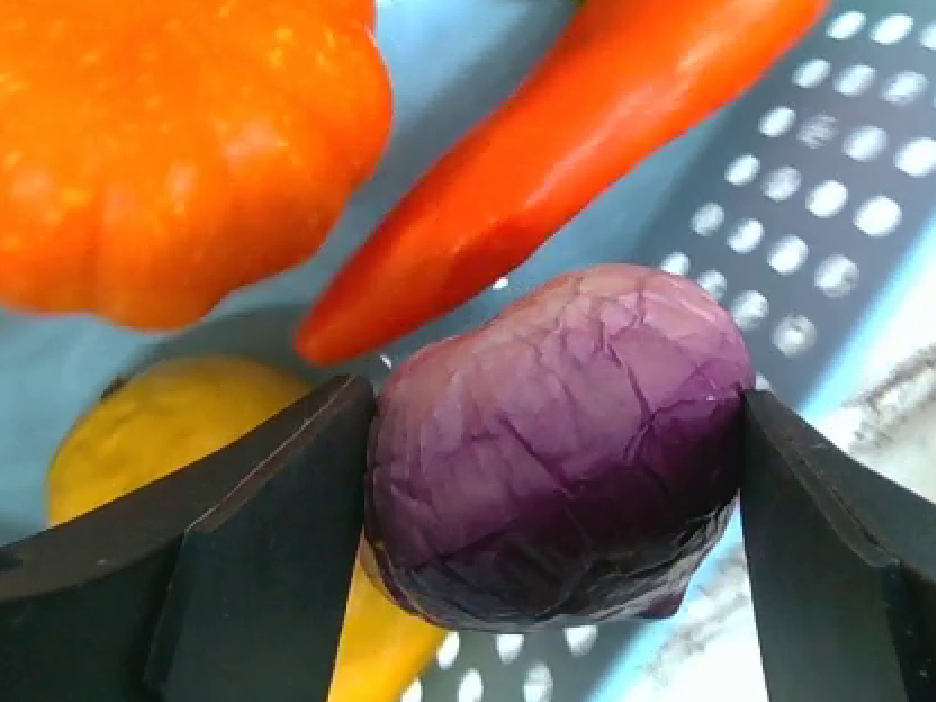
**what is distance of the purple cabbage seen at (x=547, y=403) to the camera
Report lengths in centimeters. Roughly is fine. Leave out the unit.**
13

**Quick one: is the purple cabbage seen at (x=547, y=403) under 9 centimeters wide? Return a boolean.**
true

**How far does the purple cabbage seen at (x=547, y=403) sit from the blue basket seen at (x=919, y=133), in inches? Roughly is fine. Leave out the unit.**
4

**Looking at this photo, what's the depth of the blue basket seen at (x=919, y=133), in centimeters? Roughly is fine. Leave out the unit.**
18

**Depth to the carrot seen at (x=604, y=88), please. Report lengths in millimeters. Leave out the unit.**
180

